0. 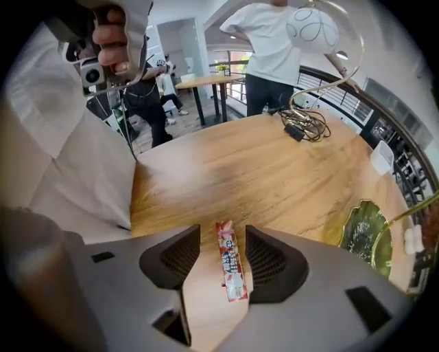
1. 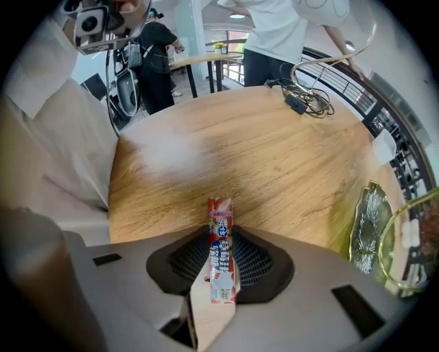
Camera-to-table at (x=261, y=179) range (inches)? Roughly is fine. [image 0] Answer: 8 in from the camera.
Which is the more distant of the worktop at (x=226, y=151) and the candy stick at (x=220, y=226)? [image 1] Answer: The worktop is further away.
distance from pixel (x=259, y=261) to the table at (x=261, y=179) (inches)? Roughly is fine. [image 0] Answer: Straight line: 6 in.
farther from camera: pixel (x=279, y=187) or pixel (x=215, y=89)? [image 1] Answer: The more distant is pixel (x=215, y=89).
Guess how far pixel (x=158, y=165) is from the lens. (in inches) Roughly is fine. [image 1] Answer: Estimated at 6 in.
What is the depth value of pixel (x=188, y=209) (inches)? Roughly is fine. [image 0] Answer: 7 in from the camera.
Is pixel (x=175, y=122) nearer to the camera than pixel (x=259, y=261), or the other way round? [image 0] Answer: Pixel (x=259, y=261) is nearer.
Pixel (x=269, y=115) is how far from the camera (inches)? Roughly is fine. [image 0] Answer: It's about 13 in away.
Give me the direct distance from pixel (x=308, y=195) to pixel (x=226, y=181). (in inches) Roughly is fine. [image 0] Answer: Estimated: 6 in.
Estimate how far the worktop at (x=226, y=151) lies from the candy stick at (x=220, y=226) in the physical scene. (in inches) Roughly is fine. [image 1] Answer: About 4 in apart.
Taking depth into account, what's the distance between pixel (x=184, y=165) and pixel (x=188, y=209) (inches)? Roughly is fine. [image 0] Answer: approx 4 in
